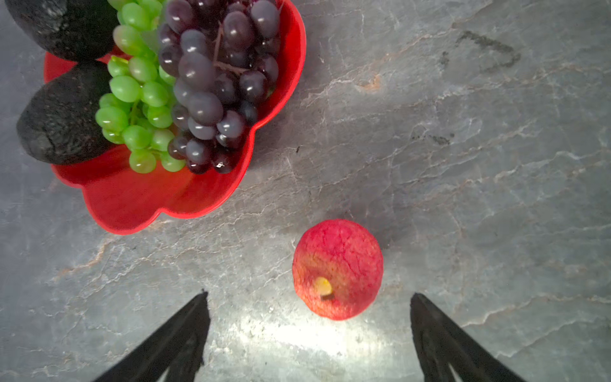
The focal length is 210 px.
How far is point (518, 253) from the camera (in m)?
0.14
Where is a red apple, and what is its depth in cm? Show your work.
Pixel: (338, 261)
Opposite edges: (293, 261), (382, 277)
Apparent size = sqrt((382 - 293)^2 + (277 - 261)^2) = 90 px
Real size: about 5.1 cm
Distance = focal length * real size / apparent size = 210 * 5.1 / 90 = 11.9 cm
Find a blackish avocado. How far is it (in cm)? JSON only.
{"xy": [58, 129], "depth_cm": 16.4}
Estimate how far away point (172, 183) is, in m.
0.19
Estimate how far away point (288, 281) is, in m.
0.18
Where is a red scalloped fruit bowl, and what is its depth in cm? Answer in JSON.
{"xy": [126, 196], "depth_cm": 18.2}
